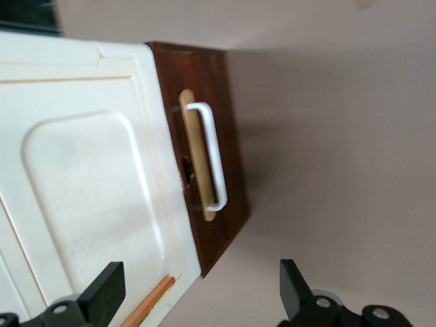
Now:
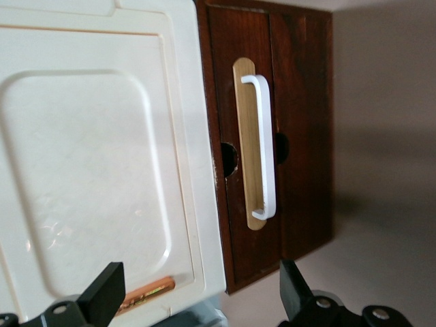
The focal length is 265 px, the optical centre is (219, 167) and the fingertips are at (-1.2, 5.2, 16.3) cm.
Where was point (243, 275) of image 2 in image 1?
[209, 259]
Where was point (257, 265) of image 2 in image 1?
[215, 248]
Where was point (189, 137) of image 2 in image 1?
[162, 157]
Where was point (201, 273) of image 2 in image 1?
[185, 266]
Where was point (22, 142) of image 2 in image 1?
[45, 185]
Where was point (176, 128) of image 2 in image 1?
[153, 151]
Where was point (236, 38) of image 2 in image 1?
[178, 75]
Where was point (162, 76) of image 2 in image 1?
[138, 111]
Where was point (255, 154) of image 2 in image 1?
[204, 161]
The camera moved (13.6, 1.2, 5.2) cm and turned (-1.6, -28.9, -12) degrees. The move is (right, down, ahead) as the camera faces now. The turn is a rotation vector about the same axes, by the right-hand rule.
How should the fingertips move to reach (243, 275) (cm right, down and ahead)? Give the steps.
Same point in image 1: (209, 259)
Lens distortion: small
Corrected for the turn = (209, 259) rotated by (1.6, 28.9, 12) degrees = (329, 270)
Disparity in x = 329 - 243 = 86 px
Pixels from centre = 329 - 219 = 110 px
Depth = (focal length * move right - pixels from centre * move ahead) / disparity = (265 * 13.6 - 110 * 5.2) / 86 = (3604 - 572) / 86 = 3032 / 86 = 35.3 cm
Right of the camera: about 3.2 cm
Down from the camera: about 14.5 cm
Offset = (right, down, depth) - fingertips = (3.2, 14.5, 35.3) - (-1.2, 5.2, 16.3) = (4.4, 9.3, 19.0) cm
Between the fingers? no
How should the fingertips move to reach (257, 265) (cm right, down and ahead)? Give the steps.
Same point in image 1: (215, 248)
Lens distortion: small
Corrected for the turn = (215, 248) rotated by (1.6, 28.9, 12) degrees = (339, 261)
Disparity in x = 339 - 257 = 82 px
Pixels from centre = 339 - 219 = 120 px
Depth = (focal length * move right - pixels from centre * move ahead) / disparity = (265 * 13.6 - 120 * 5.2) / 82 = (3604 - 624) / 82 = 2980 / 82 = 36.3 cm
Right of the camera = (x - centre x) * depth / focal length = (257 - 219) * 36.3 / 265 = 5.2 cm
Down from the camera = (y - centre y) * depth / focal length = (265 - 167) * 36.3 / 265 = 13.4 cm
Offset = (right, down, depth) - fingertips = (5.2, 13.4, 36.3) - (-1.2, 5.2, 16.3) = (6.4, 8.2, 20.0) cm
Between the fingers? no
